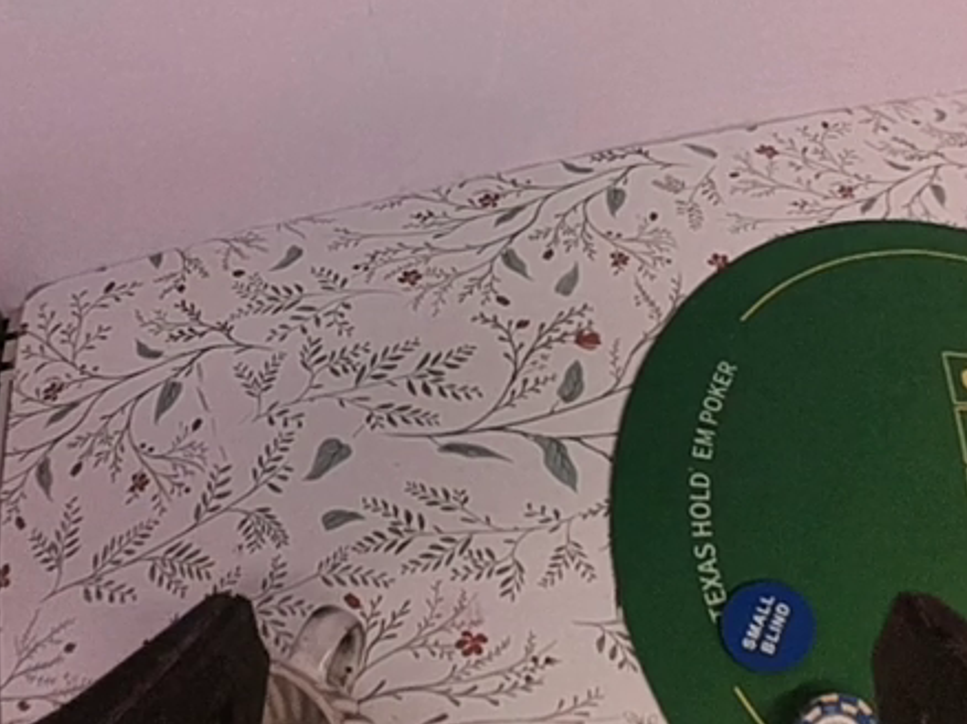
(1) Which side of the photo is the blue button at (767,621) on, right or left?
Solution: Right.
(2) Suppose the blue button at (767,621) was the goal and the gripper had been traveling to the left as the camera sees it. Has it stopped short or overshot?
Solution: Overshot.
